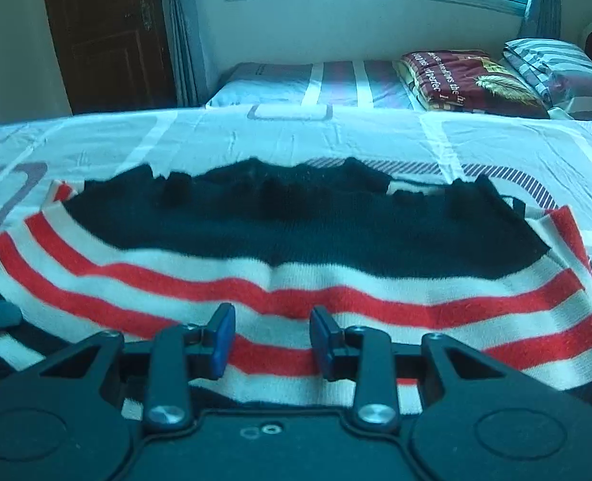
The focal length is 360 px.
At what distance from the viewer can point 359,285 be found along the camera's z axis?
0.190 metres

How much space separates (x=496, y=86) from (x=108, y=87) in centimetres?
205.0

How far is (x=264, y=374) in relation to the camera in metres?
0.154

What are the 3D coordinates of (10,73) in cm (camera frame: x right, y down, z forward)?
(-166.2, -97.5, 141.5)

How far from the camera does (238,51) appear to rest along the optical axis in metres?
1.642

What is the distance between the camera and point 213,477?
4.3cm

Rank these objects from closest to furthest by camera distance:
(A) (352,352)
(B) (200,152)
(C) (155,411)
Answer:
1. (C) (155,411)
2. (A) (352,352)
3. (B) (200,152)

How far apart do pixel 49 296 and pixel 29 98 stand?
7.345ft

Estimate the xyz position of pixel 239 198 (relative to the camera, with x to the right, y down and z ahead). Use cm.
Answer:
(-4.4, -3.3, 27.4)

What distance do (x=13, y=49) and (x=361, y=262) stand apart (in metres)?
2.341

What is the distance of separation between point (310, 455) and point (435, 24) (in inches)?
75.97

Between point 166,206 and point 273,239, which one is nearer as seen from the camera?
point 273,239

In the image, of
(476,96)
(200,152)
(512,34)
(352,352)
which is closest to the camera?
(352,352)

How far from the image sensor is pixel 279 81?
1427mm

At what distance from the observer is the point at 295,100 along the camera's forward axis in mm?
1237

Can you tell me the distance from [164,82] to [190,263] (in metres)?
1.918

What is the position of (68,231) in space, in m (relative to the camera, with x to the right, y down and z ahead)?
(-0.172, -0.006, 0.231)

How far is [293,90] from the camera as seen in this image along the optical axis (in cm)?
133.0

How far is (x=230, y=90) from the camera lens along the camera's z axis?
1342 millimetres

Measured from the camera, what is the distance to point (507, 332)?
0.163 meters

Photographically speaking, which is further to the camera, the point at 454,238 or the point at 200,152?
the point at 200,152

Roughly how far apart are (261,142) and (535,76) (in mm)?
1369
